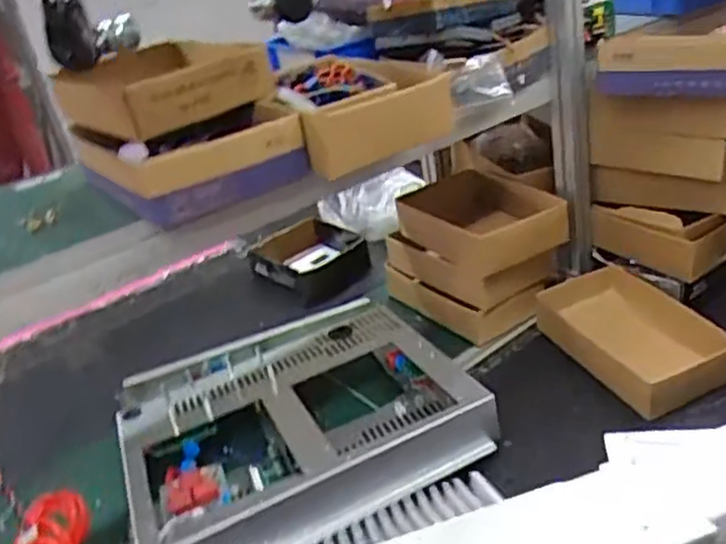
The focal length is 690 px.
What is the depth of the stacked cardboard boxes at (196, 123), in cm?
77.3
